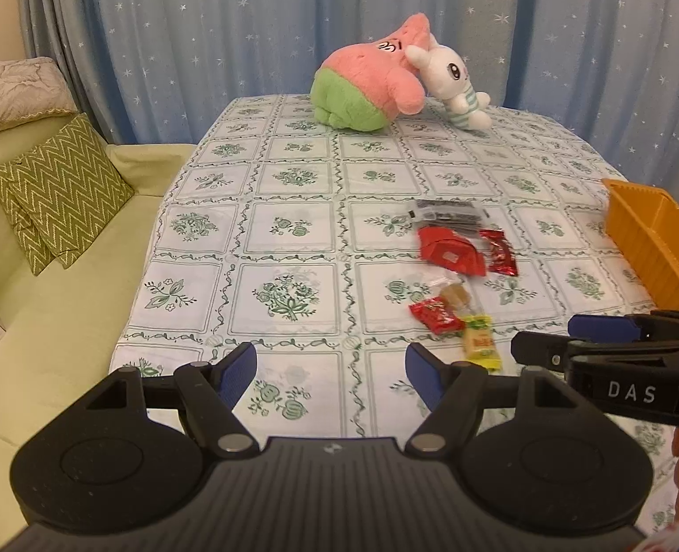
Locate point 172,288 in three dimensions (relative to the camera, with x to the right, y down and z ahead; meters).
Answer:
(-0.144, 0.011, 0.261)

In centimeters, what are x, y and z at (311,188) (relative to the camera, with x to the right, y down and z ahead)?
(-3.1, -9.7, 36.0)

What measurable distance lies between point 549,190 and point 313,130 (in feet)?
1.19

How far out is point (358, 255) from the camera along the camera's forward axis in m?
0.30

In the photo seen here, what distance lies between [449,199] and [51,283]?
1003mm

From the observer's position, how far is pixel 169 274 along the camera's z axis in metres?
0.27

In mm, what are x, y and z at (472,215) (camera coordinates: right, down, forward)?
(136, -61, 315)

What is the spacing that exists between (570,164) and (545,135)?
12.8cm

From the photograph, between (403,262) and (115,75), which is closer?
(403,262)

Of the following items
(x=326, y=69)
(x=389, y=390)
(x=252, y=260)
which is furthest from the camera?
(x=326, y=69)

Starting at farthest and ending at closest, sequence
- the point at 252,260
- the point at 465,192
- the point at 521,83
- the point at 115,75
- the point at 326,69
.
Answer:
1. the point at 115,75
2. the point at 521,83
3. the point at 326,69
4. the point at 465,192
5. the point at 252,260

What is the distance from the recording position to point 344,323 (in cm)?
24.7

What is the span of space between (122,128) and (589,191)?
1.37 meters

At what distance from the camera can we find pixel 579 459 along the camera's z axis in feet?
0.15

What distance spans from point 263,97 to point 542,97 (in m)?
0.71

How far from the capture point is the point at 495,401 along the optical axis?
8.6cm

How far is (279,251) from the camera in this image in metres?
0.30

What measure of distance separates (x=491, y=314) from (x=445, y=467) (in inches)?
8.96

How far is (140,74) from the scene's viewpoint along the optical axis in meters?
0.79

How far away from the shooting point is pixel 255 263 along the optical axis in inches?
11.26

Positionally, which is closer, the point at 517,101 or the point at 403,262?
the point at 403,262

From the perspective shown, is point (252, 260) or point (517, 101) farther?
point (517, 101)

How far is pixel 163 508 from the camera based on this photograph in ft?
0.13
